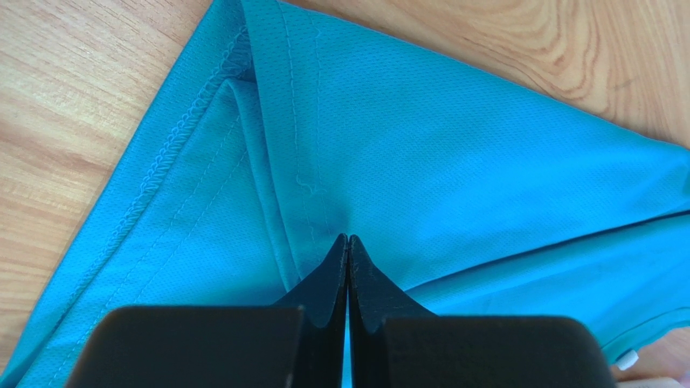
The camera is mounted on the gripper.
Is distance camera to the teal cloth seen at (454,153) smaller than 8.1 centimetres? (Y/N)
N
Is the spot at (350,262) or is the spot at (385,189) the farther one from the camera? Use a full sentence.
Of the pair the spot at (350,262) and the spot at (385,189), the one farther out is the spot at (385,189).
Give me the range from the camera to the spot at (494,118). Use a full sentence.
The spot at (494,118) appears at a camera distance of 14.1 centimetres.
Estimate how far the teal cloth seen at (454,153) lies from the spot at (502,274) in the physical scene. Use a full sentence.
The distance of the spot at (502,274) from the teal cloth seen at (454,153) is about 10.0 centimetres.
